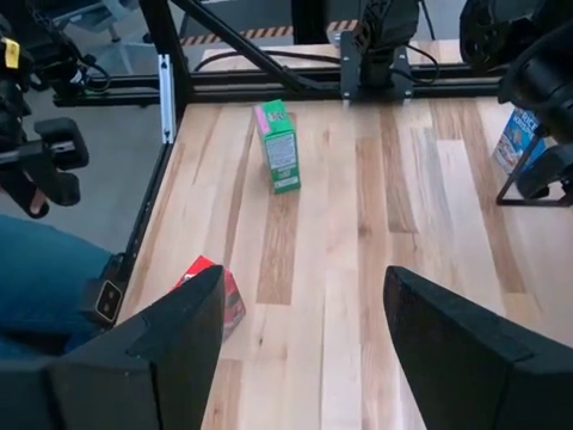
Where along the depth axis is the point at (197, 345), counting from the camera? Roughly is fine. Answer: 8 centimetres
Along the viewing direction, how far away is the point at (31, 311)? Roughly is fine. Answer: 63 centimetres
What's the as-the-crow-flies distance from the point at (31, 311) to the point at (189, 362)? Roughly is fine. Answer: 71 centimetres
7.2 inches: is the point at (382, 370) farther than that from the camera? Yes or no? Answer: yes
